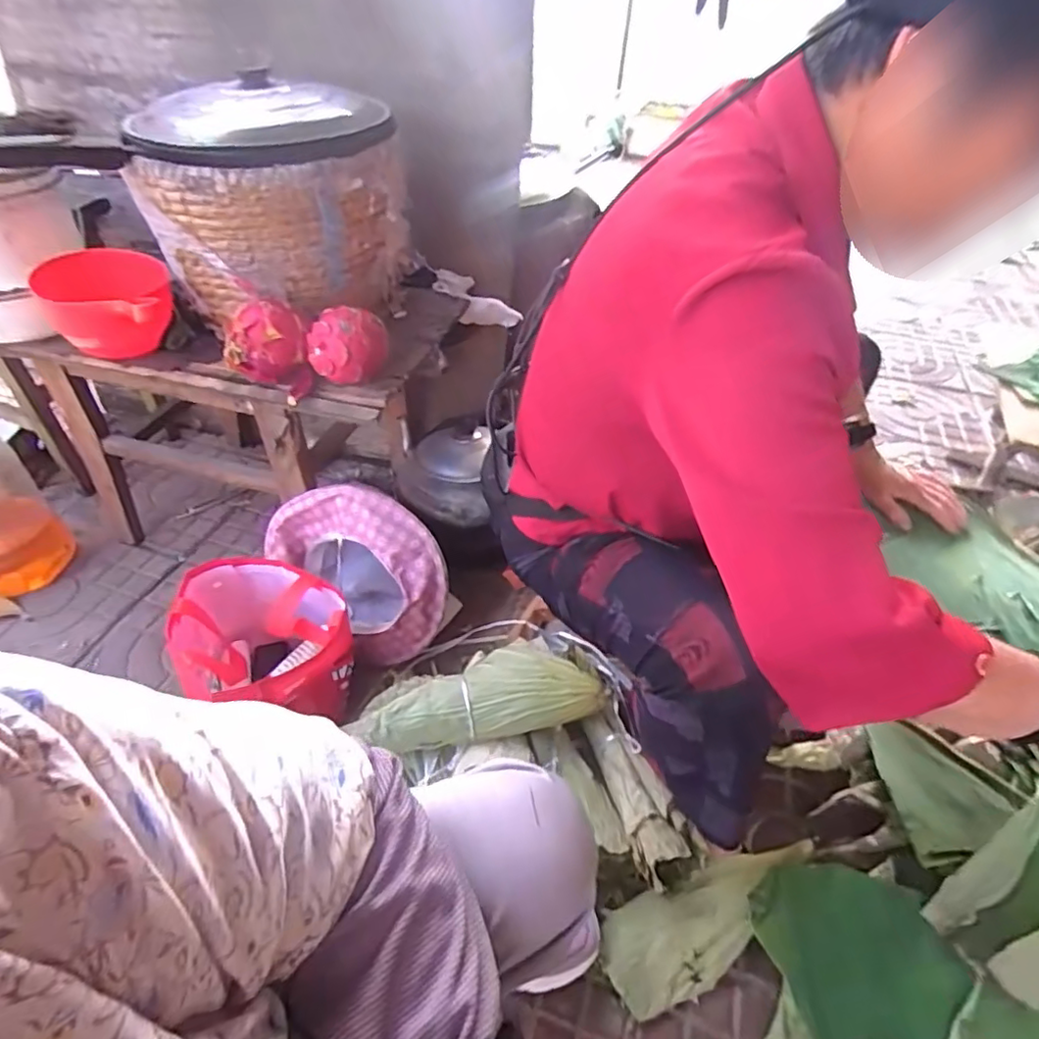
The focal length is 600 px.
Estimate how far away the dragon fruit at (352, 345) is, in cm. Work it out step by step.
Edge pixels: (306, 344), (389, 344)
Real size: about 10.5 cm
Size in pixels = 389 - 306 = 83 px
Distance from the camera = focal length * real size / size in pixels = 600 * 10.5 / 83 = 75.9 cm
